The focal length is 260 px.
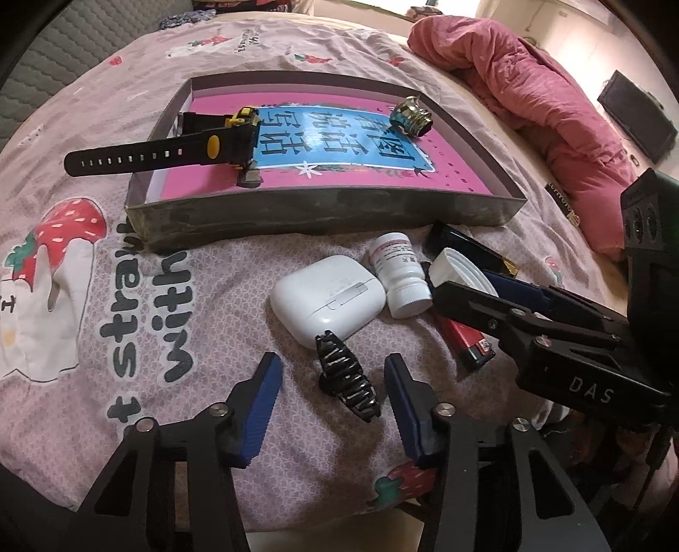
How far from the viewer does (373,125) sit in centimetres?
23.4

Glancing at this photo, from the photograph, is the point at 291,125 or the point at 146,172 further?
the point at 291,125

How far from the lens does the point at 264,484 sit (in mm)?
95

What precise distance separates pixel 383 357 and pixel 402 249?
6.2 centimetres

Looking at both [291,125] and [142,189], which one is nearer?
[142,189]

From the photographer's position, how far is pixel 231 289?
12.8cm

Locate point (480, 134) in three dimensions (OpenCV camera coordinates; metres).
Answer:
(0.242, -0.260, 0.329)

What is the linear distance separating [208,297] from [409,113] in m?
0.26

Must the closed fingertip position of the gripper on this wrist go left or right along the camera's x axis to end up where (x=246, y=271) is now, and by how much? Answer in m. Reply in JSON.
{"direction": "left", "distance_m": 0.047}

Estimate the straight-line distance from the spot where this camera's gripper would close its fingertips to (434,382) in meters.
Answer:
0.06

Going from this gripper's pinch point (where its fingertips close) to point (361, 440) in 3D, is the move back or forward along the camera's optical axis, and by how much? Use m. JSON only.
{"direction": "back", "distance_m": 0.018}

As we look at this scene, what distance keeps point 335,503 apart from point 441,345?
0.11 meters

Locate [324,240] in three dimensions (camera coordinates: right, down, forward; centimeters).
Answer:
(-0.7, -3.0, 15.6)

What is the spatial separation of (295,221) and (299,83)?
0.746ft

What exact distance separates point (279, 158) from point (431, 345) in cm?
16.5

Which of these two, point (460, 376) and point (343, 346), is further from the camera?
point (460, 376)

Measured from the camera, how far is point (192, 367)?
10.5 centimetres

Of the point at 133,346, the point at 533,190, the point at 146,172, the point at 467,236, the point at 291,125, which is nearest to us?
the point at 133,346

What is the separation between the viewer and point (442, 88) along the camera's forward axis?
378 mm

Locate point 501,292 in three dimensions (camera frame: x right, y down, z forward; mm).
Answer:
(116, 1, 156)

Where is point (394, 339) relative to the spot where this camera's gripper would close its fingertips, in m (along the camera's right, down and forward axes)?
(0.032, -0.009, 0.007)

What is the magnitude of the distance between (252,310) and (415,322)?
90 mm

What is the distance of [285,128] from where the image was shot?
0.20m

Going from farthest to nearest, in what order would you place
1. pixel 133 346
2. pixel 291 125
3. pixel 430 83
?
pixel 430 83
pixel 291 125
pixel 133 346

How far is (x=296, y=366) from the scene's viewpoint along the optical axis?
0.12m

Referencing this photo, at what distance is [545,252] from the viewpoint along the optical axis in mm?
216

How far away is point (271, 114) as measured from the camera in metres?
0.21
